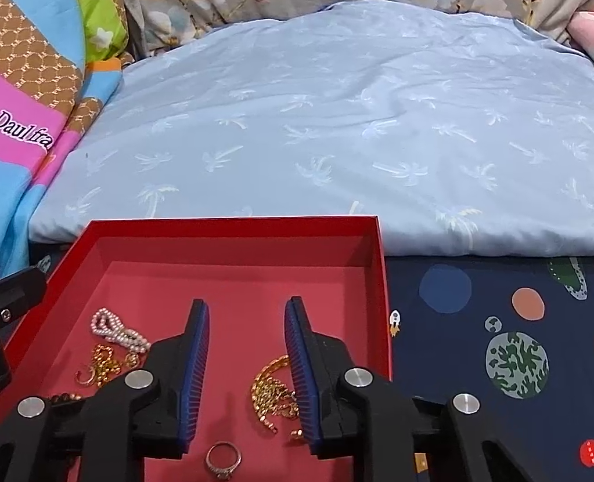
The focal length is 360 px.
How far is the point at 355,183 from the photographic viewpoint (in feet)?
0.988

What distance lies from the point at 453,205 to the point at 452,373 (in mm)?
132

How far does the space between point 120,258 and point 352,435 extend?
285 millimetres

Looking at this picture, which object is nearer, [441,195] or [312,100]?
[441,195]

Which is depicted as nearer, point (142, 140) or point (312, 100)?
point (142, 140)

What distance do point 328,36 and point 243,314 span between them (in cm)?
71.0

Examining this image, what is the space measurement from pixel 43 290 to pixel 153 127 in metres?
0.341

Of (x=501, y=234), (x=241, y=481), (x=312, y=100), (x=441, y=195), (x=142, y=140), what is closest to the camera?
(x=241, y=481)

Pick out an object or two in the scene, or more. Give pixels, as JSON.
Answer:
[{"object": "silver ring", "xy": [223, 459]}]

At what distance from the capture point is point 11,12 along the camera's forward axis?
37.5cm

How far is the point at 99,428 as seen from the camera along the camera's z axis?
0.056 m

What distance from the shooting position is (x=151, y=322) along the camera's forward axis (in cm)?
25.1

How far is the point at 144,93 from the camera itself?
0.561m

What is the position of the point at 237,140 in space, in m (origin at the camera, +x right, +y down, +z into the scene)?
(-0.063, -0.110, 0.380)

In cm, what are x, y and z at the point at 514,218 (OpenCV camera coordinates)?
(17.7, -1.6, 25.2)

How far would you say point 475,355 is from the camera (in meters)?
0.210

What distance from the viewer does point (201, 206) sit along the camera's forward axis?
11.75 inches

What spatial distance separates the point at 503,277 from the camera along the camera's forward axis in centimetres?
25.2
